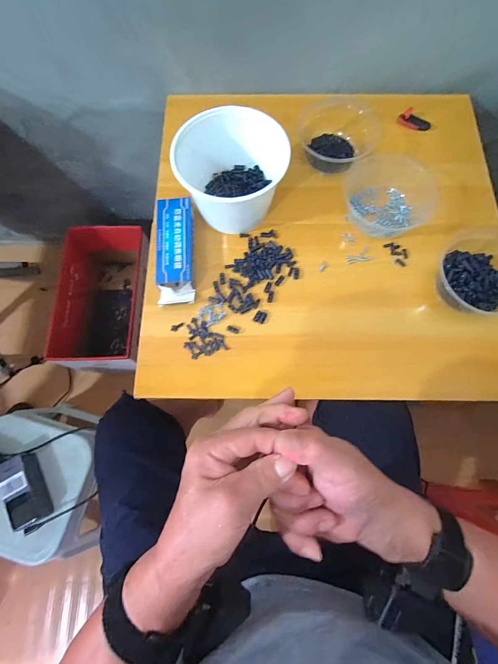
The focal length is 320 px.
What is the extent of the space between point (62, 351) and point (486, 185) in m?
1.04

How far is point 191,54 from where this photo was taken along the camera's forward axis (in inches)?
25.06

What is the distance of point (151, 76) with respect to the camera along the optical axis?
0.65 metres

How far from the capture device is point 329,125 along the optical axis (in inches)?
23.44

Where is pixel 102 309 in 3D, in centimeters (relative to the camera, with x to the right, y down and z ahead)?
(-46.9, -7.0, 103.2)

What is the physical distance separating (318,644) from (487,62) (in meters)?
1.06

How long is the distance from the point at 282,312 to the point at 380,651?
38.6 centimetres

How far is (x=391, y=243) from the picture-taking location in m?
0.53

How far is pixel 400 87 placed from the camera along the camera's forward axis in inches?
30.24

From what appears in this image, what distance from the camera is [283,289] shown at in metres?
0.52

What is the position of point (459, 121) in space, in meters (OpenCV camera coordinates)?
(0.381, -0.382, 0.586)

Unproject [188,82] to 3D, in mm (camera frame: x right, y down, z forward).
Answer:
(-124, -512, 663)

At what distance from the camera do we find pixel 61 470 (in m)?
0.68

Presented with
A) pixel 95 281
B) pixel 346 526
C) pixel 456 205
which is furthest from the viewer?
pixel 95 281

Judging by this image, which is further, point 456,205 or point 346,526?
point 456,205

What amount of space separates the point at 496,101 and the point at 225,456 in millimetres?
1002

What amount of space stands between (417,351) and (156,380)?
40.4cm

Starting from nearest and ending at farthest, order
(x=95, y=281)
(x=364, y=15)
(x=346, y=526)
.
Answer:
1. (x=346, y=526)
2. (x=364, y=15)
3. (x=95, y=281)

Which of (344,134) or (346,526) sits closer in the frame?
(346,526)

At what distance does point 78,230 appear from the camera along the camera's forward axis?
93.2 centimetres

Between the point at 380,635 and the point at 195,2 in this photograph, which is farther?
the point at 195,2

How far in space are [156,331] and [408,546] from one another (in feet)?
1.33

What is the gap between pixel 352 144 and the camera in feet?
1.93
